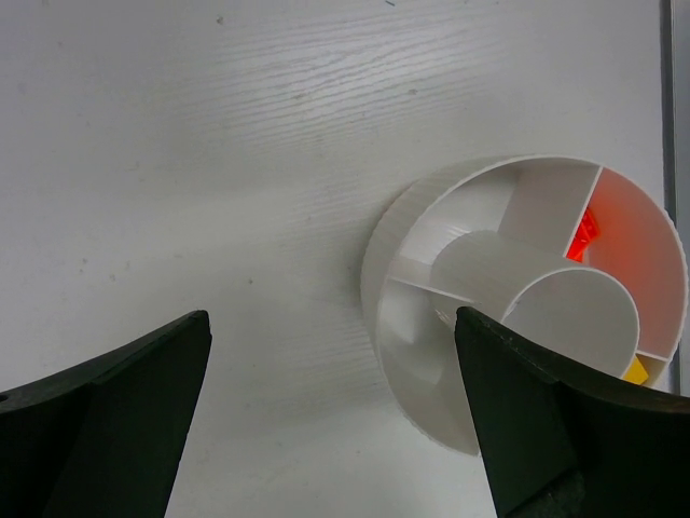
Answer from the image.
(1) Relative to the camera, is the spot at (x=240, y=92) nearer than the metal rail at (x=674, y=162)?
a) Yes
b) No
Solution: a)
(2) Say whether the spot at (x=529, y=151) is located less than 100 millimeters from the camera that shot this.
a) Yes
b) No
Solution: b)
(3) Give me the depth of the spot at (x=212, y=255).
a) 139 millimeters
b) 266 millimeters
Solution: b)
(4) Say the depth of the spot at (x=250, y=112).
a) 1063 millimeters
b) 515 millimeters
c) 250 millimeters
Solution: c)
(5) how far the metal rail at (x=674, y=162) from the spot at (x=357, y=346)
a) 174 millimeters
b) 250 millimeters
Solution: b)
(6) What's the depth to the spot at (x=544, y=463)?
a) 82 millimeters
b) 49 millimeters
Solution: a)
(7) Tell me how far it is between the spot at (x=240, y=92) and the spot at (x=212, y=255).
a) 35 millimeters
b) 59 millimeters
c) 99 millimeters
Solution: c)
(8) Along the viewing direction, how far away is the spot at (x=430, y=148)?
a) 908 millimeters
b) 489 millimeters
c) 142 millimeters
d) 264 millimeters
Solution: d)
